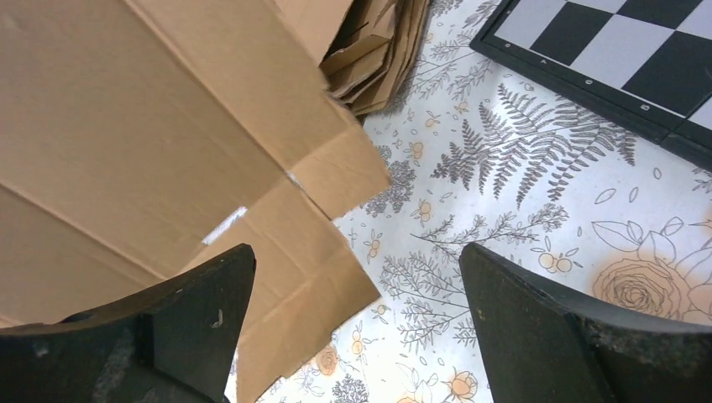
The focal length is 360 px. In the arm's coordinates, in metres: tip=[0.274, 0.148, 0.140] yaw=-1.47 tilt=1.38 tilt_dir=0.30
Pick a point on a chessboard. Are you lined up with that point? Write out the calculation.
Chessboard: at (616, 52)
Going straight down, the gripper lands at: (511, 292)
Offset right in the picture ≈ 0.095 m
Offset up in the picture ≈ 0.118 m
Picture right, in the arm's axes = (cos(yaw), sin(yaw)) = (cos(-1.47), sin(-1.47)) = (0.101, -0.995)
Picture up, in the arm's axes = (-sin(yaw), cos(yaw)) = (0.995, 0.101)
Move = offset right × picture right + offset up × picture up = 0.095 × (0.101, -0.995) + 0.118 × (0.995, 0.101) = (0.127, -0.083) m
Goal = tip + move = (0.274, 0.148) + (0.127, -0.083) = (0.401, 0.065) m
Length of the move = √(0.127² + (-0.083)²) = 0.152 m
Lined up (within 0.02 m)? 0.152 ≥ 0.02, so no
